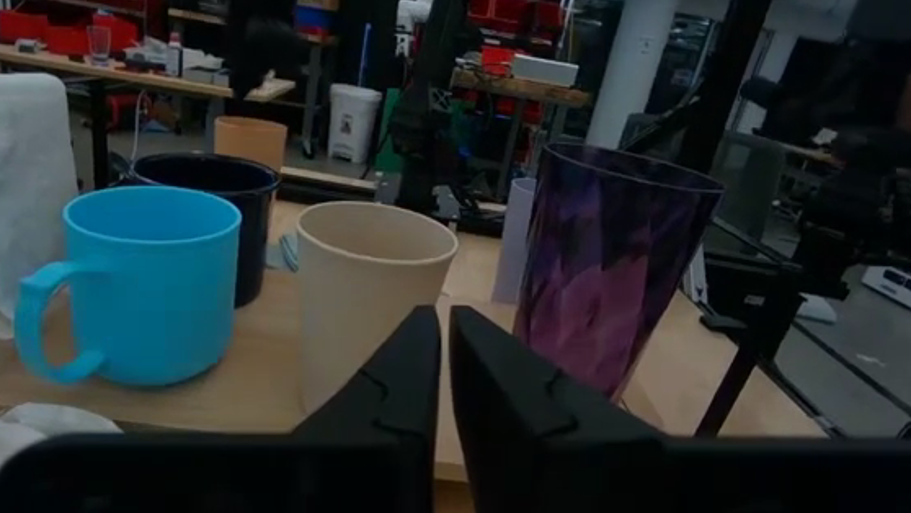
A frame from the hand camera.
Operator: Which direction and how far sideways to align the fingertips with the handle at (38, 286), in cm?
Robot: Left 16.7 cm.
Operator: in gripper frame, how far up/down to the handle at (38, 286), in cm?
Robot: Down 3.9 cm.
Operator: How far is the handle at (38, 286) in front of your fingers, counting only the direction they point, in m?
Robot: 0.107 m.
